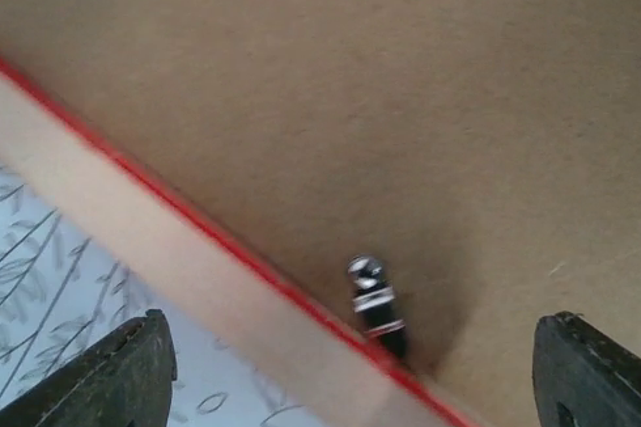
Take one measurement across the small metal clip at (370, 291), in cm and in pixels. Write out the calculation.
Actual size ≈ 2.2 cm
Opposite edges: (358, 256), (391, 353)
Size in the image = √((391 − 358)² + (353 − 256)²) = 102 px
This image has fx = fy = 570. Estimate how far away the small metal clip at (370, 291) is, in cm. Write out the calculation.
Depth = focal length × actual size / size in the image = 570 × 2.2 / 102 = 12.3 cm
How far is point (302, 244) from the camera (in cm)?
12.1
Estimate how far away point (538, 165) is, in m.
0.116
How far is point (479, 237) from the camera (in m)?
0.117
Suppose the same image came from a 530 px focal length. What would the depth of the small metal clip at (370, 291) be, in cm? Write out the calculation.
Depth = focal length × actual size / size in the image = 530 × 2.2 / 102 = 11.4 cm
